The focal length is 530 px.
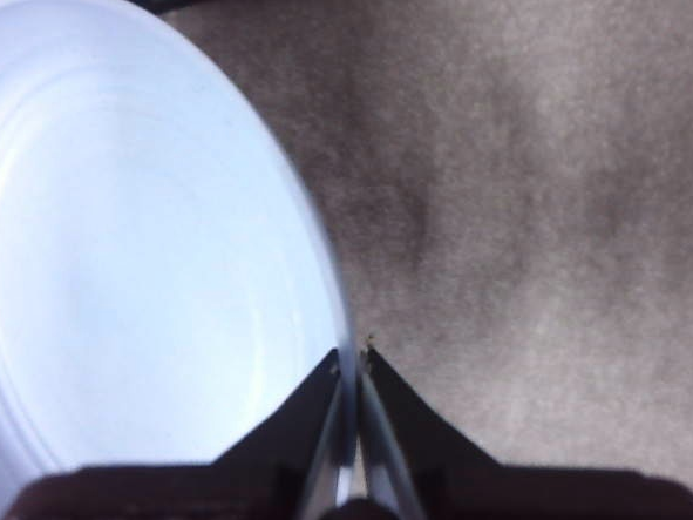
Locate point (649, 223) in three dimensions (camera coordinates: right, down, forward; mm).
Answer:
(89, -11, 155)

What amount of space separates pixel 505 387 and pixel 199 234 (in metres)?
0.11

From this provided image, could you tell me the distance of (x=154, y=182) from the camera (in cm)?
16.8

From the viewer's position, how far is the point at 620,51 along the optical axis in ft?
0.51

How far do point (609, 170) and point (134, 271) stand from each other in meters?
0.16

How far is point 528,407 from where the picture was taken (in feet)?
0.58

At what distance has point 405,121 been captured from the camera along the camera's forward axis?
0.20 m

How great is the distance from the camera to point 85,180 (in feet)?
0.59

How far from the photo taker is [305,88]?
0.717ft

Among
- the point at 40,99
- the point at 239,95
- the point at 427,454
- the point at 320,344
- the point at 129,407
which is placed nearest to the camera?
the point at 427,454

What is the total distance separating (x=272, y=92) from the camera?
0.748ft

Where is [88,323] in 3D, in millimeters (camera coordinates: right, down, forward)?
(-94, 23, 196)

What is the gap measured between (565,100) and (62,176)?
6.62 inches

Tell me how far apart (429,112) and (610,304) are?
3.49 inches

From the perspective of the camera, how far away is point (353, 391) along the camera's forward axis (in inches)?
4.51

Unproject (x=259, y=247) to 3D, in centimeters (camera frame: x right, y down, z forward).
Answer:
(-2.6, -0.4, 15.6)

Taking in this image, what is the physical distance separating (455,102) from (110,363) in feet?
0.51

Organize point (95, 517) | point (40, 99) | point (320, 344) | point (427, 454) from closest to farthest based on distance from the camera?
point (95, 517) < point (427, 454) < point (320, 344) < point (40, 99)

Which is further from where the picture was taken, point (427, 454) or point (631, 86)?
point (631, 86)

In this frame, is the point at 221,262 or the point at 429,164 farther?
the point at 429,164

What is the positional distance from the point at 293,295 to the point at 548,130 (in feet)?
0.32

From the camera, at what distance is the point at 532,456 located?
0.18 meters
